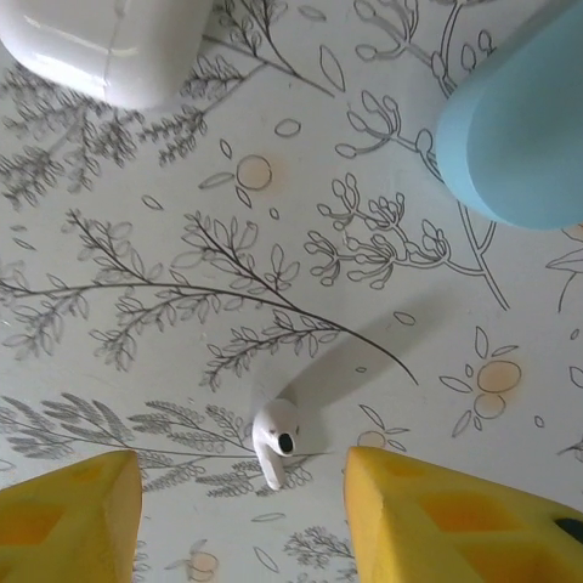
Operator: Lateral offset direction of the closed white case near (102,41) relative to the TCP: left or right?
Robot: Hmm, left.
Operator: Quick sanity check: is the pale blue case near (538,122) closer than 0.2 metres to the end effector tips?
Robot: Yes.
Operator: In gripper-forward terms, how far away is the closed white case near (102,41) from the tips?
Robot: Something like 3.8 centimetres.
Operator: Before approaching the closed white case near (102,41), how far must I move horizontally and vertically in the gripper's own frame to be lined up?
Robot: The gripper should go 2.8 centimetres to the left and 7.7 centimetres up.
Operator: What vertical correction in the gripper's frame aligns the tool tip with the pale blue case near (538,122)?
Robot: The up/down move of the end effector in its own frame that lines it up with the pale blue case near (538,122) is 6.2 centimetres up.
